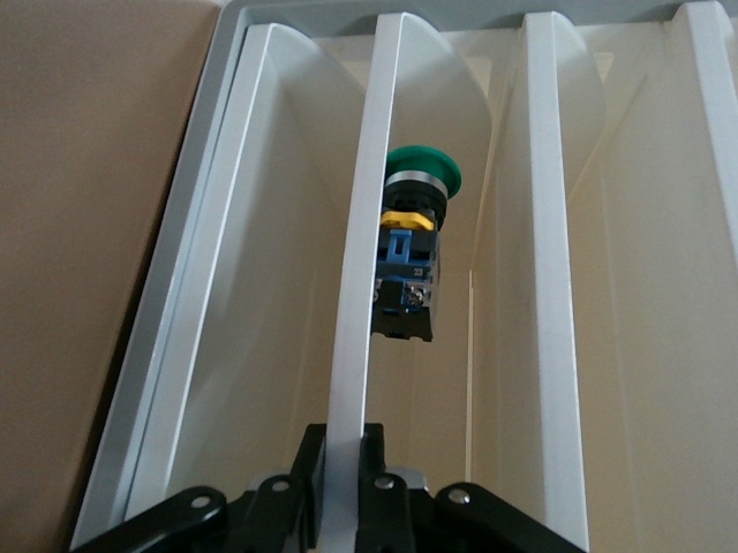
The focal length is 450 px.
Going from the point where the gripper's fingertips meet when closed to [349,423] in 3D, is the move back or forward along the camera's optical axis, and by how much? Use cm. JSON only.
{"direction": "back", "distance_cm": 2.2}

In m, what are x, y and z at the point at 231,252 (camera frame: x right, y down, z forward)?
(-0.061, -0.012, 0.193)

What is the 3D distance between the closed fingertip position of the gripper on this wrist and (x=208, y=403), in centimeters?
6.1

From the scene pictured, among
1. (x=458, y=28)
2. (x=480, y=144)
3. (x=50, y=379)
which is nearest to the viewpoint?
(x=50, y=379)

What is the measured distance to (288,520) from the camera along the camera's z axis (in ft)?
0.323

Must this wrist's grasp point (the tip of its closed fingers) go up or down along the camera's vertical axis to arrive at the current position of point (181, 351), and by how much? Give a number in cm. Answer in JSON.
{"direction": "up", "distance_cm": 3.6}

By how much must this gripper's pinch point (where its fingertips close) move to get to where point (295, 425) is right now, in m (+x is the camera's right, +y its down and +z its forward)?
(-0.039, 0.030, 0.120)

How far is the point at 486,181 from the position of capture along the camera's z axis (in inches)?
11.75

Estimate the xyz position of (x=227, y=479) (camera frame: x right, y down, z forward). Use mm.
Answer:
(-68, 93, 208)

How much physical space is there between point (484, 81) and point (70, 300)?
0.220m

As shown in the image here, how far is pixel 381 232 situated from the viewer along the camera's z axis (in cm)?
18.1

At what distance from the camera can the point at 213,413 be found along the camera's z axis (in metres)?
0.190

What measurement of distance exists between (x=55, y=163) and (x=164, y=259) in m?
0.049

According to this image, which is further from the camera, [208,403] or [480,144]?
[480,144]

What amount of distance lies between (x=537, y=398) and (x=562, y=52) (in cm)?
17.0

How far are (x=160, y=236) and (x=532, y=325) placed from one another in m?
0.143

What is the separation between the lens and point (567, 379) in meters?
0.140

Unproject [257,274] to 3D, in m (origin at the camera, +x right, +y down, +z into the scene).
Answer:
(-0.058, -0.003, 0.225)

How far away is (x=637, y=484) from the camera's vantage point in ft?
0.689

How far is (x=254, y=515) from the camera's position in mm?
100

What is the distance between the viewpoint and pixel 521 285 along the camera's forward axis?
6.91 inches

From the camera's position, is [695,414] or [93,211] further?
[695,414]

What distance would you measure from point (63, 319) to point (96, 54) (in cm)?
8.6

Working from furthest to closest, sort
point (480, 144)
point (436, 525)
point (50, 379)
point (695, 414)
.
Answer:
1. point (480, 144)
2. point (695, 414)
3. point (50, 379)
4. point (436, 525)

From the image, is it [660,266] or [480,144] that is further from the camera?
[480,144]

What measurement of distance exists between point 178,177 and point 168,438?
0.335 ft

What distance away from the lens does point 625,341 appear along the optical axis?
232 millimetres
